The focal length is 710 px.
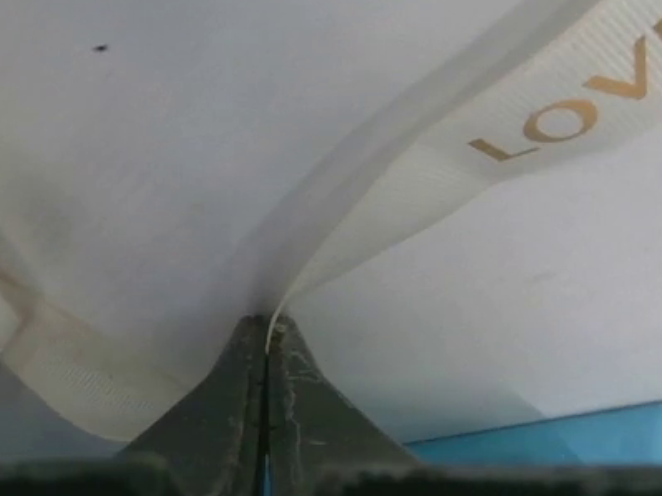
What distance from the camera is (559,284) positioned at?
5.11 inches

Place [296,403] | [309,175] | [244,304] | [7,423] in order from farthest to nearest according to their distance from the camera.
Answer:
1. [7,423]
2. [244,304]
3. [309,175]
4. [296,403]

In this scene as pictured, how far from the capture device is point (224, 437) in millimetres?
83

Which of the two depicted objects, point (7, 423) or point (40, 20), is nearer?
point (40, 20)

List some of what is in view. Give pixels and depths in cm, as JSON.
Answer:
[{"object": "cream ribbon", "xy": [631, 60], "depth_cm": 9.9}]

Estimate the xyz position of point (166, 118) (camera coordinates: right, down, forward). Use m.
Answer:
(-0.027, -0.021, 0.116)

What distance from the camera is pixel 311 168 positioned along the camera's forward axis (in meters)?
0.119

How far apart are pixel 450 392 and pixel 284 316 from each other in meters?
0.040

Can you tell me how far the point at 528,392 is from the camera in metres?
0.151

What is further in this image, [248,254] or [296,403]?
[248,254]

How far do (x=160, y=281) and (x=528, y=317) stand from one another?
0.236ft

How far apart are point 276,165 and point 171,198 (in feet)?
0.071

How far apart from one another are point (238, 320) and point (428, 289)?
40 mm

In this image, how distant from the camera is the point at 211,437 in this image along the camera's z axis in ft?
0.271

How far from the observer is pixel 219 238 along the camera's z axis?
0.133 m

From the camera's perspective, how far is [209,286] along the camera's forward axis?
0.142 m

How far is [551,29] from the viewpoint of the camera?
9.9cm

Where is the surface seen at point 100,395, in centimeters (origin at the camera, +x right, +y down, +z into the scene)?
(-5.5, 3.5, 16.5)
